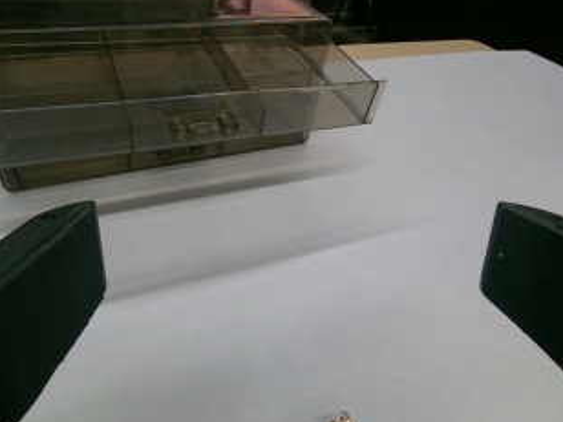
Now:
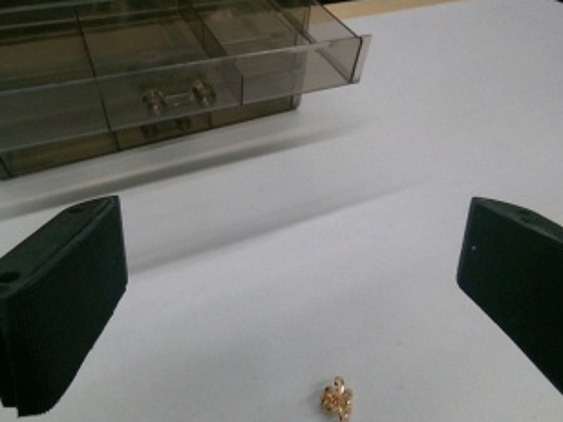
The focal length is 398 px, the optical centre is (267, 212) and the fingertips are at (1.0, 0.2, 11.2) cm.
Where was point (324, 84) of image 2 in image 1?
[338, 123]
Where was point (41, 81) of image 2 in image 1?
[63, 99]
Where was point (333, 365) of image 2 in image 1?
[337, 399]
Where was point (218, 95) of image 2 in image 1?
[241, 126]
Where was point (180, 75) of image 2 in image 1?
[203, 104]
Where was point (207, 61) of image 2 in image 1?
[232, 93]
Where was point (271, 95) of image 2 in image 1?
[287, 130]
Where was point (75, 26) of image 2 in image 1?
[101, 48]
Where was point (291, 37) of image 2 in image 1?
[306, 75]
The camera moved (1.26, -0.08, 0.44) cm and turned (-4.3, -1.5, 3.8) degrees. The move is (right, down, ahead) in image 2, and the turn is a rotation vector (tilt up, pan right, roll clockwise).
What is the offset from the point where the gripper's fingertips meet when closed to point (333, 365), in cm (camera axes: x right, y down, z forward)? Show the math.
Same point in image 1: (337, 399)
Lens distortion: small
Corrected for the turn = (337, 399) rotated by (4.3, 1.5, -3.8) degrees = (356, 359)
Shift in x = 356 - 333 = 23 px
Pixels from centre = 356 - 267 = 89 px
Depth = (focal length · move right - pixels from centre · move ahead) / shift = (398 · 1.26 - 89 · 0.44) / 23 = (501.48 - 39.16) / 23 = 462.32 / 23 = 20.1 cm
Right of the camera = (x - centre x) · depth / focal length = (333 - 267) · 20.1 / 398 = 3.3 cm
Down from the camera = (y - centre y) · depth / focal length = (365 - 212) · 20.1 / 398 = 7.7 cm
From the fingertips = (right, down, depth) - fingertips = (3.3, 7.7, 20.1) - (1.0, 0.2, 11.2) = (2.3, 7.5, 8.9) cm
Between the fingers? no
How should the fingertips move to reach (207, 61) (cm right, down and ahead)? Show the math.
Same point in image 1: (232, 93)
Lens distortion: small
Corrected for the turn = (232, 93) rotated by (4.3, 1.5, -3.8) degrees = (233, 62)
Shift in x = 233 - 207 = 26 px
Pixels from centre = 233 - 267 = -34 px
Depth = (focal length · move right - pixels from centre · move ahead) / shift = (398 · 1.26 - (-34) · 0.44) / 26 = (501.48 - (-14.96)) / 26 = 516.44 / 26 = 19.9 cm
Right of the camera = (x - centre x) · depth / focal length = (207 - 267) · 19.9 / 398 = -3.0 cm
Down from the camera = (y - centre y) · depth / focal length = (61 - 212) · 19.9 / 398 = -7.5 cm
From the fingertips = (right, down, depth) - fingertips = (-3.0, -7.5, 19.9) - (1.0, 0.2, 11.2) = (-4.0, -7.7, 8.7) cm
Between the fingers? no
